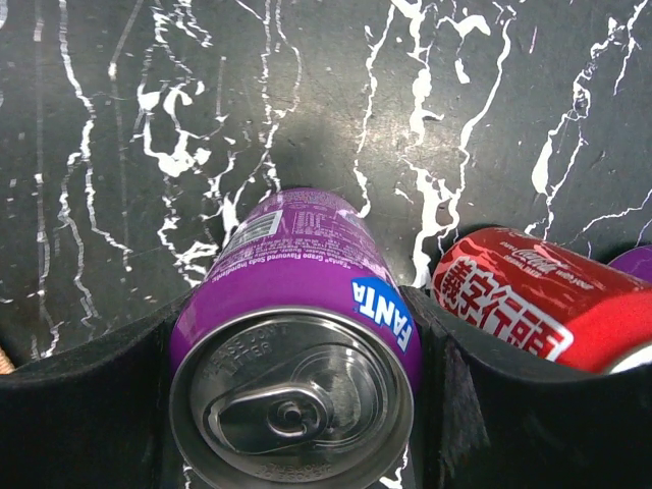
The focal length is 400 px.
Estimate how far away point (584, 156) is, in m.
0.20
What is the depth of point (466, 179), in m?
0.20
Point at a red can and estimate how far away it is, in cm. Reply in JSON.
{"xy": [578, 313], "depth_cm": 11.7}
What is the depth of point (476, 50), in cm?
18.6
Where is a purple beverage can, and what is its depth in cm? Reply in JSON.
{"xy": [295, 346], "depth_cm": 8.6}
